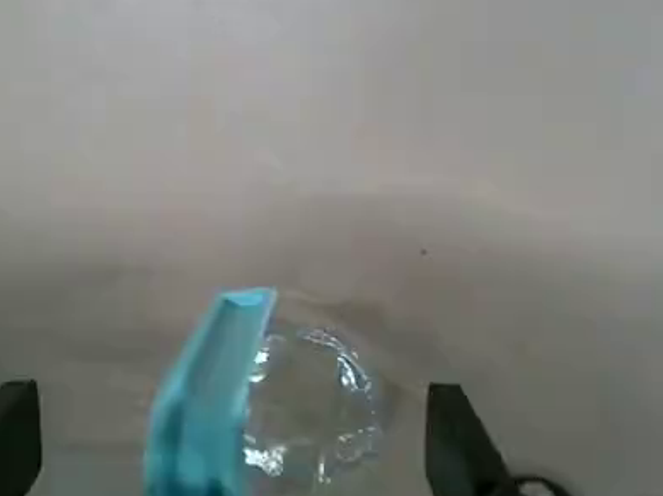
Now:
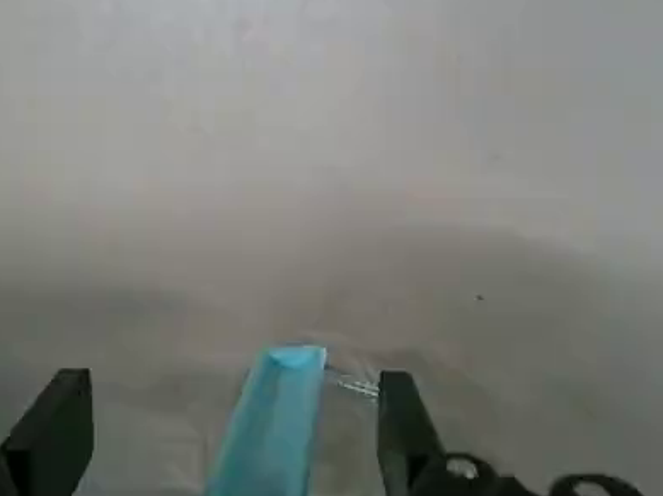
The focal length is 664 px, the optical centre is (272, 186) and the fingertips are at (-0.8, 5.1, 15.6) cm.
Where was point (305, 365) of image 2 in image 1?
[256, 306]
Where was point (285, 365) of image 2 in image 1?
[235, 305]
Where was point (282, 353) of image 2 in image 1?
[234, 294]
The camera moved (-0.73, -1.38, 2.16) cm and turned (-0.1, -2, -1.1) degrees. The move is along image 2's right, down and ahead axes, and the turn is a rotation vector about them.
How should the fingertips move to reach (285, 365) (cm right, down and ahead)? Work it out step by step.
Match in image 1: (235, 305)
Lens distortion: small
Corrected for the turn = (235, 305) rotated by (0.1, 2, 1.1) degrees = (256, 303)
Parallax in y = 303 − 365 = -62 px
Pixels from centre = 303 − 186 = 117 px
Depth = (focal length × move down − pixels from centre × move ahead) ÷ parallax = (664 × (-1.38) − 117 × 2.16) ÷ (-62) = (-916.32 − 252.72) ÷ (-62) = -1169.04 ÷ (-62) = 18.9 cm
Right of the camera = (x − centre x) × depth ÷ focal length = (285 − 272) × 18.9 ÷ 664 = 0.4 cm
Down from the camera = (y − centre y) × depth ÷ focal length = (365 − 186) × 18.9 ÷ 664 = 5.1 cm
Offset = (right, down, depth) − fingertips = (0.4, 5.1, 18.9) − (-0.8, 5.1, 15.6) = (1.2, 0.0, 3.3) cm
Is that point where the fingertips would close? no
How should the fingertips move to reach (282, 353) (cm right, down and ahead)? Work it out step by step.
Match in image 1: (234, 294)
Lens distortion: small
Corrected for the turn = (234, 294) rotated by (0.1, 2, 1.1) degrees = (255, 292)
Parallax in y = 292 − 353 = -61 px
Pixels from centre = 292 − 186 = 106 px
Depth = (focal length × move down − pixels from centre × move ahead) ÷ parallax = (664 × (-1.38) − 106 × 2.16) ÷ (-61) = (-916.32 − 228.96) ÷ (-61) = -1145.28 ÷ (-61) = 18.8 cm
Right of the camera = (x − centre x) × depth ÷ focal length = (282 − 272) × 18.8 ÷ 664 = 0.3 cm
Down from the camera = (y − centre y) × depth ÷ focal length = (353 − 186) × 18.8 ÷ 664 = 4.7 cm
Offset = (right, down, depth) − fingertips = (0.3, 4.7, 18.8) − (-0.8, 5.1, 15.6) = (1.1, -0.4, 3.2) cm
Is that point where the fingertips would close? no
